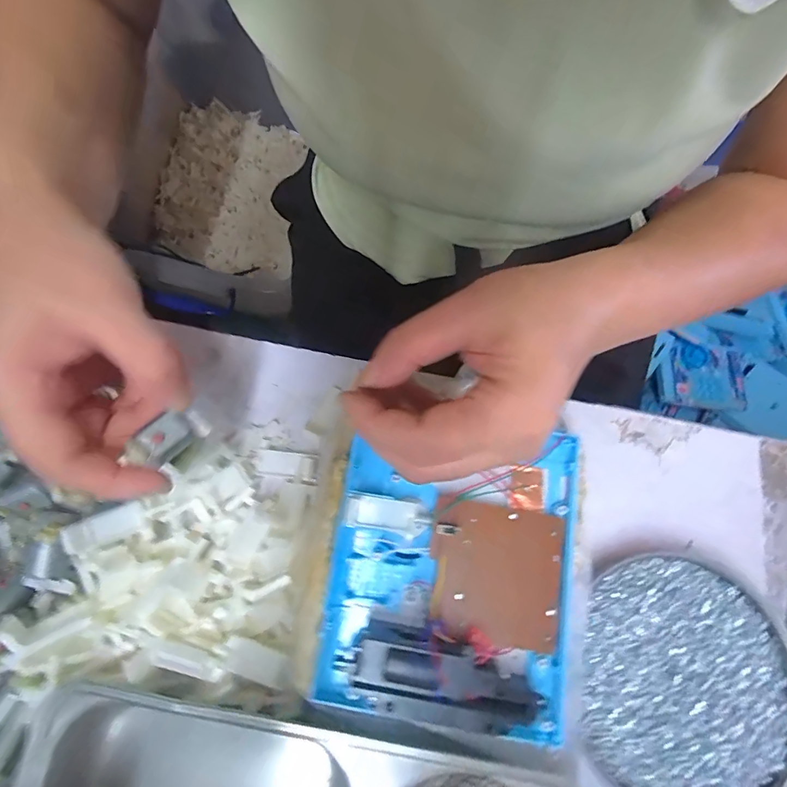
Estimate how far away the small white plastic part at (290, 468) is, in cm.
29.1
